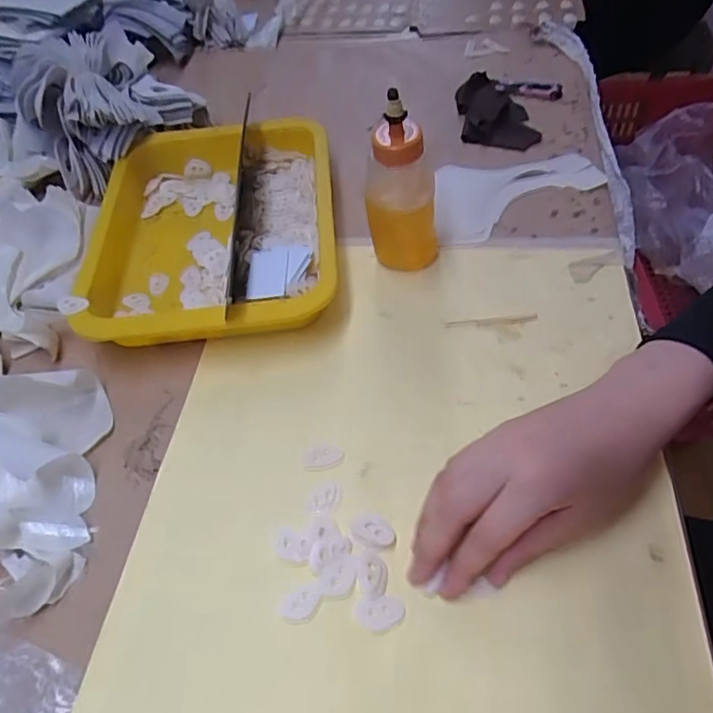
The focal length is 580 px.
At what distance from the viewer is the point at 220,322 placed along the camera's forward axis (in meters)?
0.395

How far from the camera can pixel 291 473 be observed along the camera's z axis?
0.362 metres

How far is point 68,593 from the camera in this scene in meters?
0.328

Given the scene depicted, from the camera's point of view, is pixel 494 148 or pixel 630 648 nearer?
pixel 630 648

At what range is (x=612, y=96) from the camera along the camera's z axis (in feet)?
3.321

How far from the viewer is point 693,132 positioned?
0.868 m

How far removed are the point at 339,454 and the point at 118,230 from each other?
0.933 feet

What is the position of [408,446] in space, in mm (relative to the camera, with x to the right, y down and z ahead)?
(33, 57, 367)

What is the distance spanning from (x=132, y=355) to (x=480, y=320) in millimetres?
260

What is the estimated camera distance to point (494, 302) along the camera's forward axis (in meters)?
0.437

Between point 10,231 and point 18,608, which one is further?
point 10,231

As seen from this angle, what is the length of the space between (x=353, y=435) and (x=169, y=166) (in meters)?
0.345

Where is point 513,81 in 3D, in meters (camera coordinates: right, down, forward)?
(0.168, -0.296, 0.619)

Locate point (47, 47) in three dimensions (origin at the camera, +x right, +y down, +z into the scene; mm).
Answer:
(-271, -271, 506)

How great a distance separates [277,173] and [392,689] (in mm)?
427

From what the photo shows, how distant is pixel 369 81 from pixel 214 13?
0.816 ft

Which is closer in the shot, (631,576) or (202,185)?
(631,576)

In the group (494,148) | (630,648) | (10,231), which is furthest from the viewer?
(494,148)

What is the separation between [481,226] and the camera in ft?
1.590

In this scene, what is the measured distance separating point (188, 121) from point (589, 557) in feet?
1.694

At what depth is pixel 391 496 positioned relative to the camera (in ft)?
1.141

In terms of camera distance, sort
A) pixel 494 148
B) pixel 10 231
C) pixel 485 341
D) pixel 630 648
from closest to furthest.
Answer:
pixel 630 648
pixel 485 341
pixel 10 231
pixel 494 148

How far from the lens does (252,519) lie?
0.345 m
